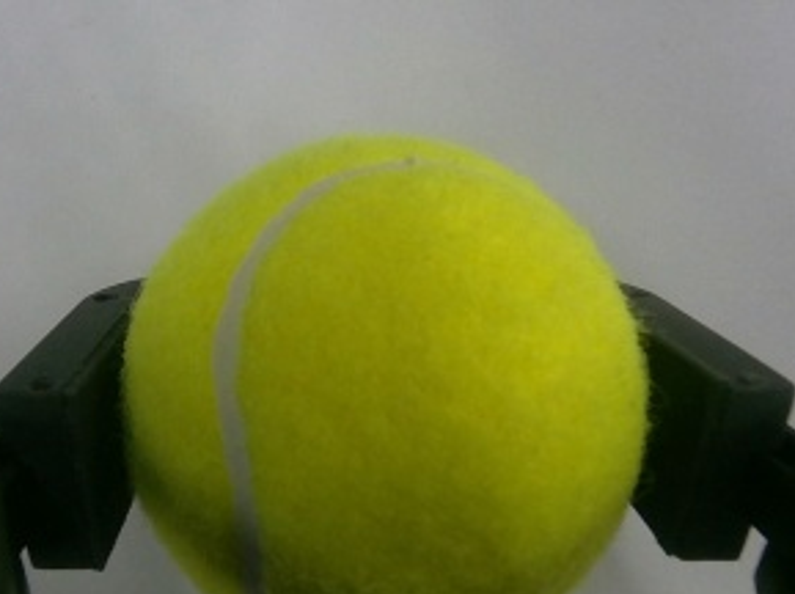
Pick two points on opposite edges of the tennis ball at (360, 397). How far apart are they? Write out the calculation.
Actual size ≈ 6.4 cm
Edge pixels: (125, 397), (645, 397)
Size in pixels = 645 - 125 = 520 px
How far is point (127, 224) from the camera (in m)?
0.119
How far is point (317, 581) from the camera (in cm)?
6.3
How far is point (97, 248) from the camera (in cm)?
11.9
